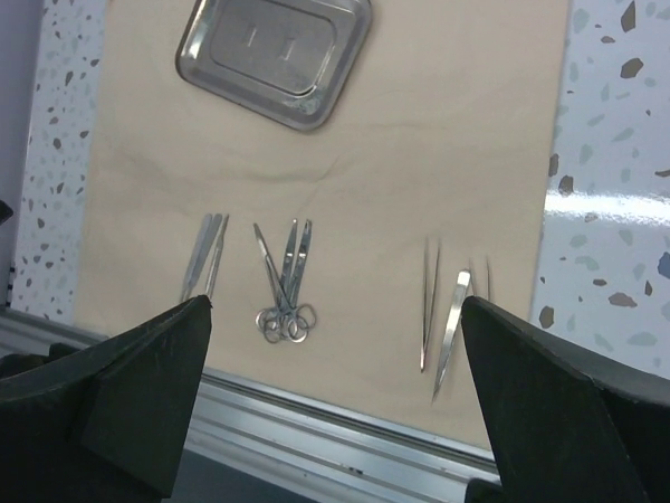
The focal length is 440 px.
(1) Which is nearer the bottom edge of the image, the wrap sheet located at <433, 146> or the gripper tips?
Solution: The gripper tips are nearer the bottom of the image than the wrap sheet located at <433, 146>.
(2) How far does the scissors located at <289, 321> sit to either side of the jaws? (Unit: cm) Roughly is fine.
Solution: 5 cm left, approximately.
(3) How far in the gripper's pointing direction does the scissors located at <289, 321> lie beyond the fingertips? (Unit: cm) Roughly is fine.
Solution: Close to 18 cm.
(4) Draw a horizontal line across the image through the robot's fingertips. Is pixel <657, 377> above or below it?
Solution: Pixel <657, 377> appears below the robot's fingertips in the image.
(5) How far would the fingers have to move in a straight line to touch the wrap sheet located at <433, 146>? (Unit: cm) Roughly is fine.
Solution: That's about 33 cm.
